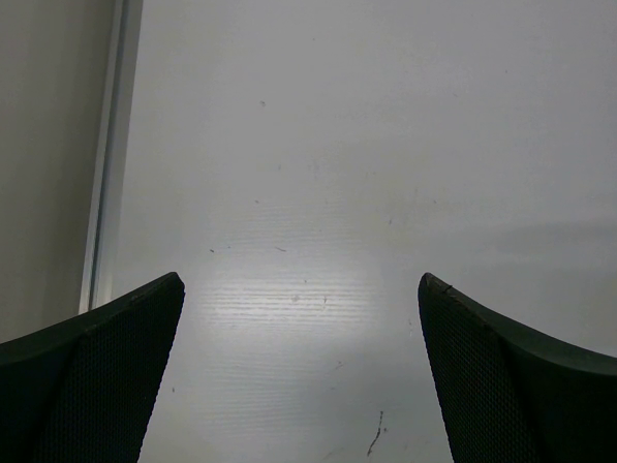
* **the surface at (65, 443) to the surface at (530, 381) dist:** 8.9 centimetres
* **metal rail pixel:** (105, 136)
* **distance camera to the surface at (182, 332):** 40.5 centimetres
